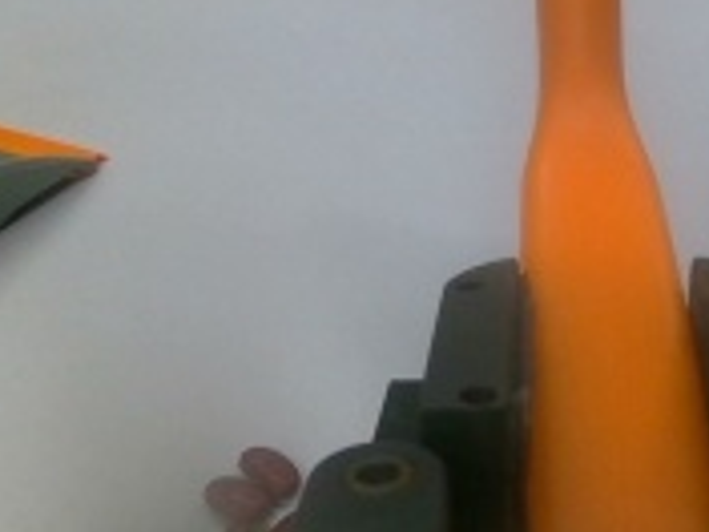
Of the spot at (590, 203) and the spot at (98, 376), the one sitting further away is the spot at (98, 376).
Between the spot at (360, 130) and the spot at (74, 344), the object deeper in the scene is the spot at (360, 130).
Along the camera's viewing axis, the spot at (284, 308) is 22.4cm out.
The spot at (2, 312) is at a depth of 24.3cm.
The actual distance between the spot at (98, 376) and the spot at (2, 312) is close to 4.1cm.
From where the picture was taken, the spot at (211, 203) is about 26.5cm away.
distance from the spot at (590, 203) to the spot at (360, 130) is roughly 18.8cm
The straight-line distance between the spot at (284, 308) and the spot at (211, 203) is 5.5cm.
